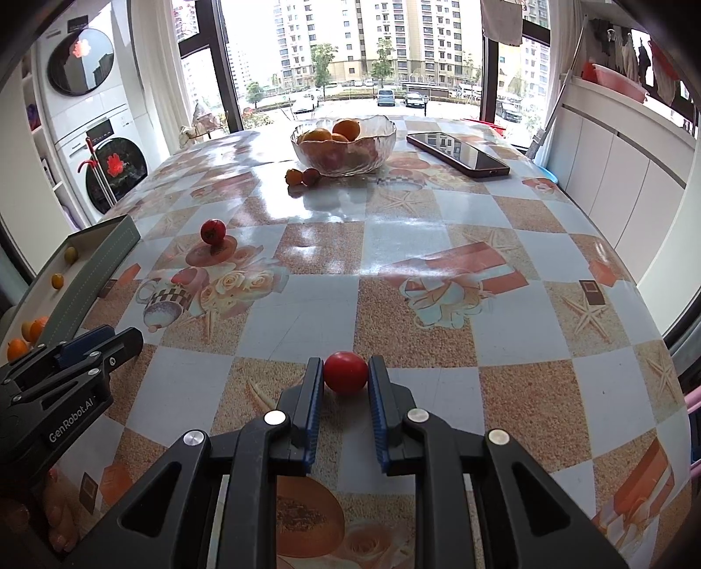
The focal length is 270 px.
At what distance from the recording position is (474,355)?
0.129 m

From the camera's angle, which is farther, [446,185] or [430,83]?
[430,83]

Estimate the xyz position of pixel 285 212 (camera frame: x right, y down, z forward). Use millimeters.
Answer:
(-55, -81, 238)

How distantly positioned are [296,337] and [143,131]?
1.939 m

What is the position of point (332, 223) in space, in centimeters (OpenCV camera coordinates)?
(-0.9, -6.3, 21.7)

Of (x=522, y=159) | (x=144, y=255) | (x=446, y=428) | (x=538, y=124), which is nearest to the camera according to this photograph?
(x=446, y=428)

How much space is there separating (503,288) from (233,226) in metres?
0.231

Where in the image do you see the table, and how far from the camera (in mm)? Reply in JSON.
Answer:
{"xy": [438, 237], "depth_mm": 195}

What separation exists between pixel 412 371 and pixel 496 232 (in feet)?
0.484

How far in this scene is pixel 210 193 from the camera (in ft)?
0.987

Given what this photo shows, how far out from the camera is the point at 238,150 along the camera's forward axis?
421mm

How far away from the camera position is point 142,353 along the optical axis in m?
0.147

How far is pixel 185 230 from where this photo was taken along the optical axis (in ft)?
0.807

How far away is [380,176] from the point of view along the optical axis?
0.273 meters

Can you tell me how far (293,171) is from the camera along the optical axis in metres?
0.268

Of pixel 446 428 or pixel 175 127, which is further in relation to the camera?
pixel 175 127

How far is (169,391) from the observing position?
12.8 centimetres

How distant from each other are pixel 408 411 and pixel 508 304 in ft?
0.370
